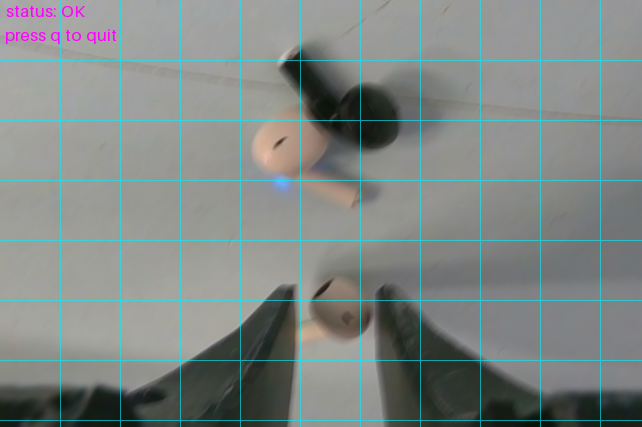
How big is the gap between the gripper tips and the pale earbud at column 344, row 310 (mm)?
5 mm
